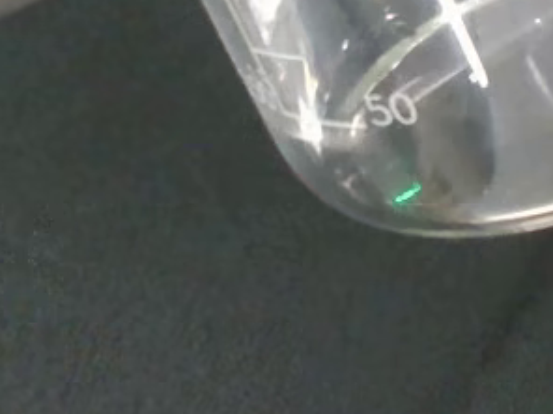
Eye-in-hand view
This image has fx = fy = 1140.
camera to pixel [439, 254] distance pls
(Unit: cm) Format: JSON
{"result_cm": 29.9}
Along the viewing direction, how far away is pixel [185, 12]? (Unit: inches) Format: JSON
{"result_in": 10.4}
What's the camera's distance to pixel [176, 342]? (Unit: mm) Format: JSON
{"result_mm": 284}
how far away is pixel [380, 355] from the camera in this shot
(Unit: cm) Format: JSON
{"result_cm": 30.1}
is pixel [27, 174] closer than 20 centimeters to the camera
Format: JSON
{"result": false}
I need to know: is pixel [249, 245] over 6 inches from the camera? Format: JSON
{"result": true}
